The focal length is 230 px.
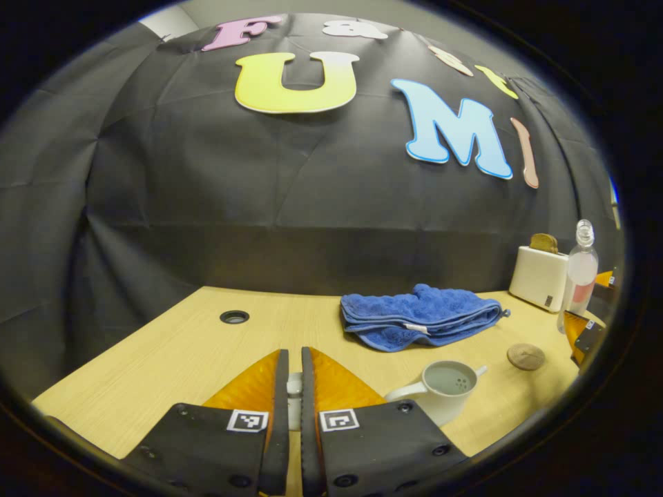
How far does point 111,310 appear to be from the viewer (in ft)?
1.258

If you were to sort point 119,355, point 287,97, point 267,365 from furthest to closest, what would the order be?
point 287,97, point 119,355, point 267,365

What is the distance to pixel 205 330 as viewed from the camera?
0.999 feet

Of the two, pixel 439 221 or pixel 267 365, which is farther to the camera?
pixel 439 221

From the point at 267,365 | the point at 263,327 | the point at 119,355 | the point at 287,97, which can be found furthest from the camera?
the point at 287,97

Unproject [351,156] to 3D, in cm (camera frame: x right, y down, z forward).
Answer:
(5.4, -23.8, 46.6)

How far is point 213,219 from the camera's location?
454 mm

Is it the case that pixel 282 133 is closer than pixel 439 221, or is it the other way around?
pixel 282 133

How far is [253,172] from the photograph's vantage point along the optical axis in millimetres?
442

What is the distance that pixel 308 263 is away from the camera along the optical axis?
1.663 feet

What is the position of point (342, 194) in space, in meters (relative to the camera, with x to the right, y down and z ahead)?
(0.026, -0.135, 0.475)

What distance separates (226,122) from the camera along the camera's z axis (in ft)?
1.299

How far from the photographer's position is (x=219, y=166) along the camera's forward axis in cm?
42.1

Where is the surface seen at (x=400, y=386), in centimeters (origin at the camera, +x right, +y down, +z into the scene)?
(9.7, 19.4, 21.9)

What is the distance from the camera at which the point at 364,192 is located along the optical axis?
0.478 meters

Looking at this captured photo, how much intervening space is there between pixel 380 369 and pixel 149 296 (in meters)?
0.622

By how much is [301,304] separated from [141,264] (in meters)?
0.461

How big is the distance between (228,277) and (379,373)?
435 millimetres

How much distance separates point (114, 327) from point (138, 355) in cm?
46.0

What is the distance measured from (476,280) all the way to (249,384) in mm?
656

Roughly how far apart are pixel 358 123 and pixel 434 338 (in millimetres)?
537

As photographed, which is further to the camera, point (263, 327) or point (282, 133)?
point (282, 133)

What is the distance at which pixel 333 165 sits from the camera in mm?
466
